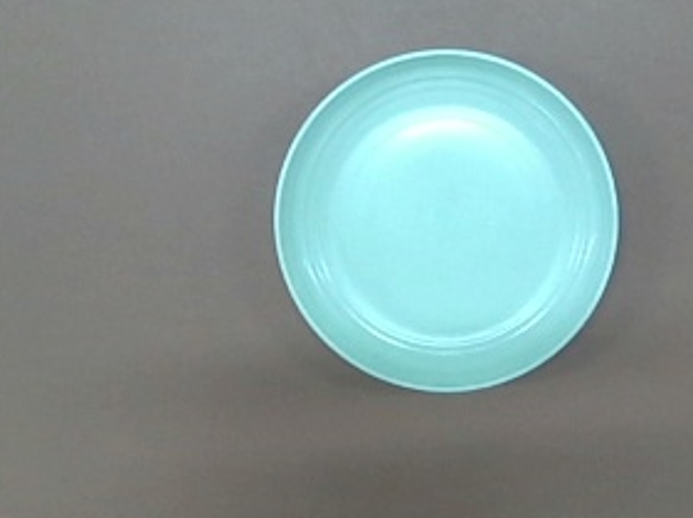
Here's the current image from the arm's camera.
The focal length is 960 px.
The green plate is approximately 19.6 centimetres in width.
